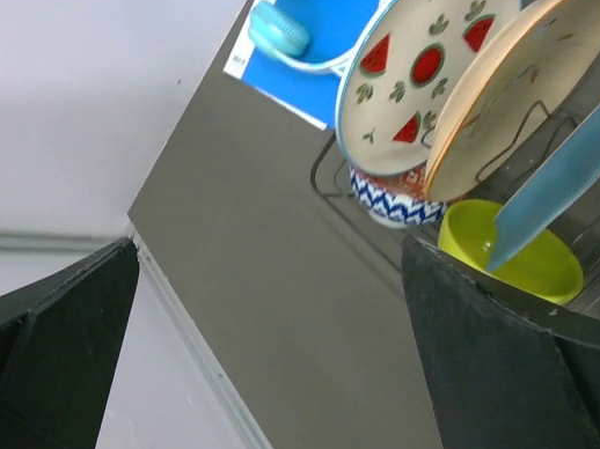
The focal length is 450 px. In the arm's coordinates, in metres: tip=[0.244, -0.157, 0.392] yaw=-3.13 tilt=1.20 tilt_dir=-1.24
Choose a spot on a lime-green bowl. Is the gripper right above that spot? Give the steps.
Lime-green bowl: at (544, 269)
Spot straight below the gripper: (520, 273)
Error right in the image ≈ 0.029 m
Error up in the image ≈ 0.002 m
Image right, in the arm's axes = (cos(yaw), sin(yaw)) = (cos(-3.13), sin(-3.13)) = (-1.000, -0.012)
Image up, in the arm's axes = (-sin(yaw), cos(yaw)) = (0.012, -1.000)
Move = error right · image right + error up · image up = 0.029 · (-1.000, -0.012) + 0.002 · (0.012, -1.000) = (-0.029, -0.002) m
Target = tip + move = (0.244, -0.157) + (-0.029, -0.002) = (0.215, -0.159) m
Length of the move = √((-0.029)² + (-0.002)²) = 0.029 m
Lined up (within 0.02 m)? 0.029 ≥ 0.02, so no
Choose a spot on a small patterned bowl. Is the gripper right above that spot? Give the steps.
Small patterned bowl: at (393, 201)
Spot straight below the gripper: (520, 273)
Error right in the image ≈ -0.068 m
Error up in the image ≈ 0.060 m
Image right, in the arm's axes = (cos(yaw), sin(yaw)) = (cos(-3.13), sin(-3.13)) = (-1.000, -0.012)
Image up, in the arm's axes = (-sin(yaw), cos(yaw)) = (0.012, -1.000)
Move = error right · image right + error up · image up = -0.068 · (-1.000, -0.012) + 0.060 · (0.012, -1.000) = (0.069, -0.059) m
Target = tip + move = (0.244, -0.157) + (0.069, -0.059) = (0.313, -0.216) m
Length of the move = √(0.069² + (-0.059)²) = 0.091 m
Lined up (within 0.02 m)? 0.091 ≥ 0.02, so no
